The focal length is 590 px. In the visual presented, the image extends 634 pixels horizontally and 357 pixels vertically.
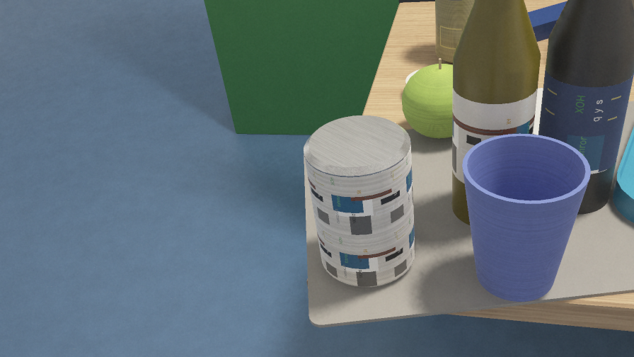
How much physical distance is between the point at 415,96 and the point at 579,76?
0.572 feet

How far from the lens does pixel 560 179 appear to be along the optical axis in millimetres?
404

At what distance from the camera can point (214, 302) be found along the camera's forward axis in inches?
56.16

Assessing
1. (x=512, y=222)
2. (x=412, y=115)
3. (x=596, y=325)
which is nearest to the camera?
(x=512, y=222)

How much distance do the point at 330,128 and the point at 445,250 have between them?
13.6 cm

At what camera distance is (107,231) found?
1.70 meters

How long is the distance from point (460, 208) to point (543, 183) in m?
0.08

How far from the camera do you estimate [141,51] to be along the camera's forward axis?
280.7cm

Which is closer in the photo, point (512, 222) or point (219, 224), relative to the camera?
point (512, 222)

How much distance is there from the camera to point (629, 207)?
462 millimetres

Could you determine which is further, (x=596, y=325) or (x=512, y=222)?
(x=596, y=325)

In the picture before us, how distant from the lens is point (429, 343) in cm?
125.0

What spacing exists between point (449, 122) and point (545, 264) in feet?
0.66

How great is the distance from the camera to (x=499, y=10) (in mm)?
387

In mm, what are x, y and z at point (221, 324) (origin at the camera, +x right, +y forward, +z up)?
(-219, 1366, -337)

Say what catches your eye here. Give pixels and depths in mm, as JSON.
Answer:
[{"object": "cup", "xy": [519, 227], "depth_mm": 366}, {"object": "can", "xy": [362, 199], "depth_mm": 391}]

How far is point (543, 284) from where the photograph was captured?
1.332 feet

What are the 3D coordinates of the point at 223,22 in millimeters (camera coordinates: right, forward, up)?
(-285, 1815, 478)
